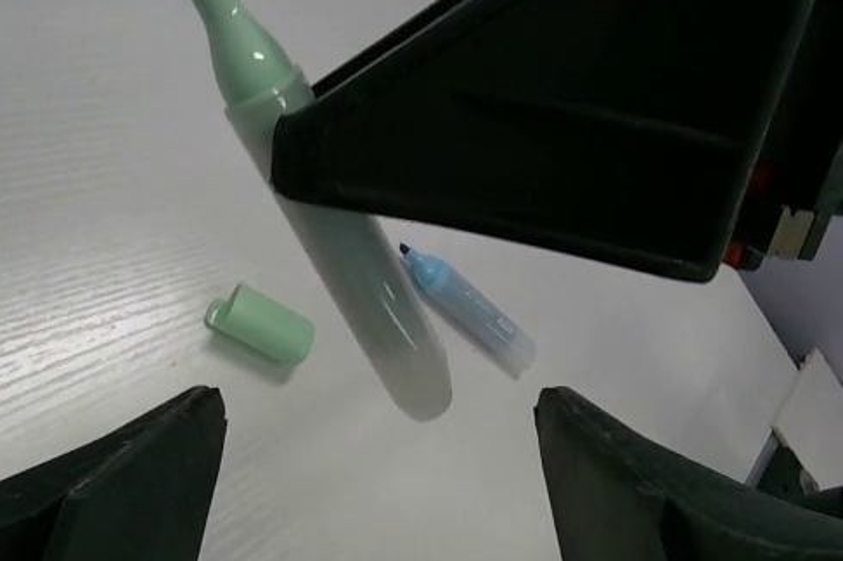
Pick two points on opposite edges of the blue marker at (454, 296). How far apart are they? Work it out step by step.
True size ~ 10.5 cm
Edge pixels: (400, 247), (530, 364)
Size in the image = sqrt((530 - 400)**2 + (364 - 247)**2) = 175 px
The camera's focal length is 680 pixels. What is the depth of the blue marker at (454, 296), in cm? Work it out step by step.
Depth = focal length * true size / size in the image = 680 * 10.5 / 175 = 40.8 cm
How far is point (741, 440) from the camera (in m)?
0.534
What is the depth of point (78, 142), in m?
0.288
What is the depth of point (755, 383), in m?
0.591
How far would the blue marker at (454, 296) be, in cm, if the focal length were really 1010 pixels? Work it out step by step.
Depth = focal length * true size / size in the image = 1010 * 10.5 / 175 = 60.6 cm
